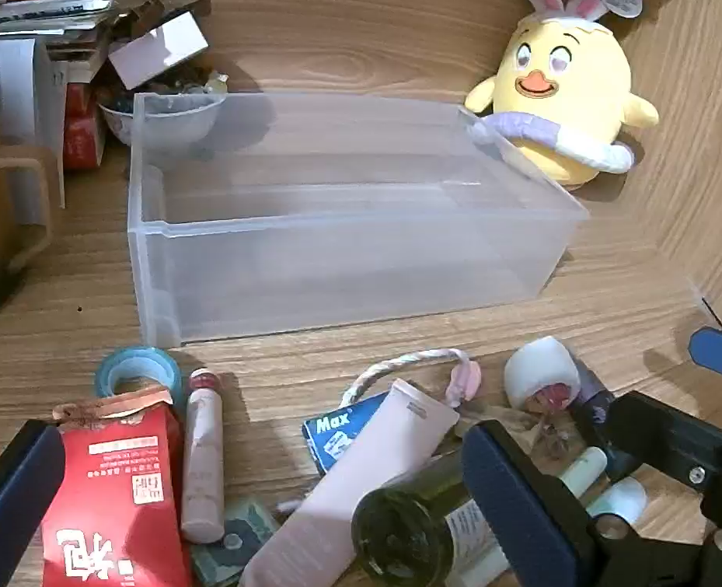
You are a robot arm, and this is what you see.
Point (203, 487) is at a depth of 15cm.
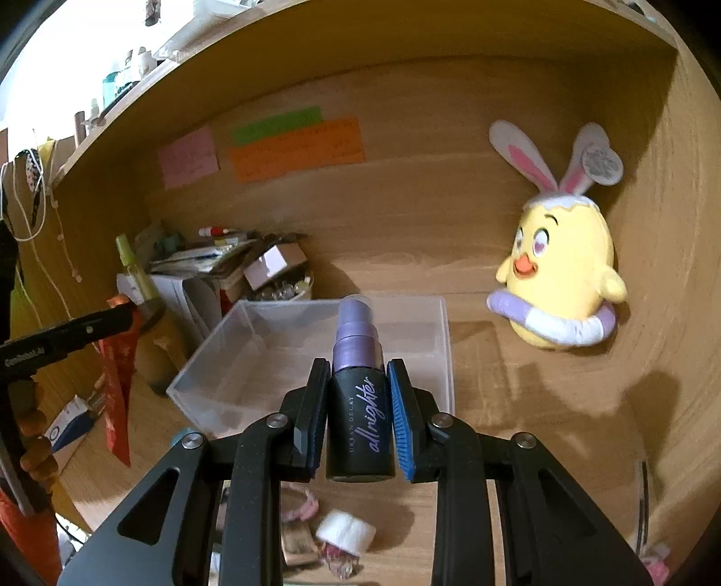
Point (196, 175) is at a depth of 40cm.
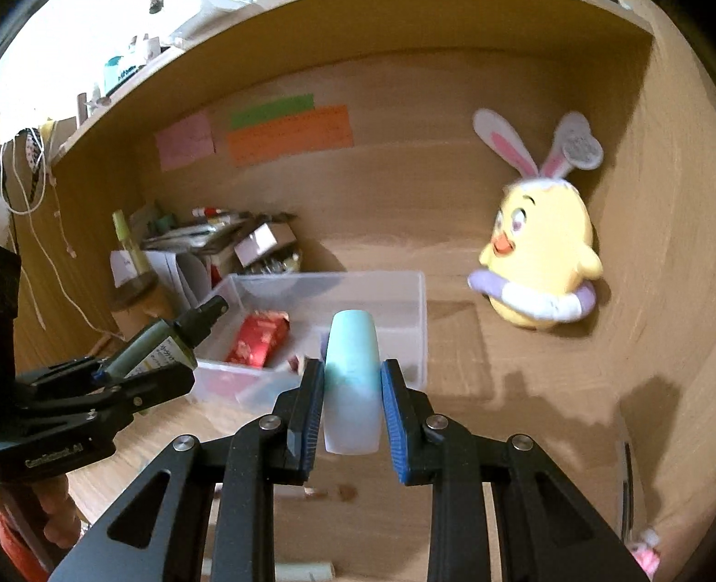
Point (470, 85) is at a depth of 28cm.
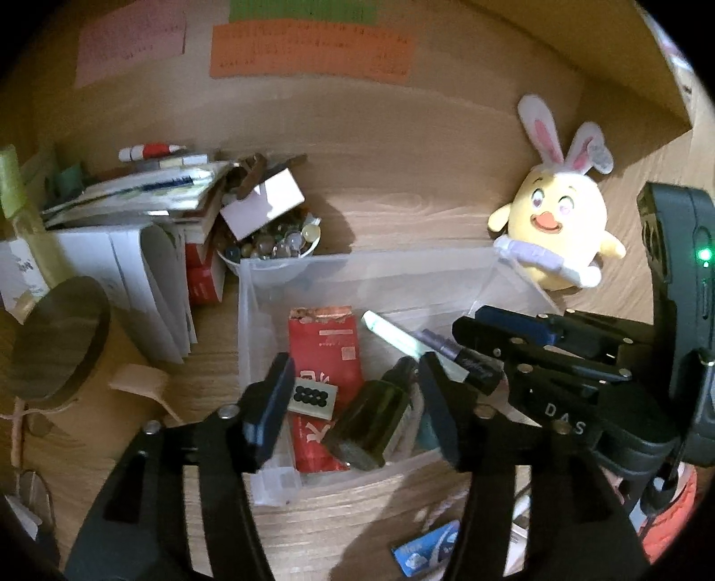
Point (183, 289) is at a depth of 20cm.
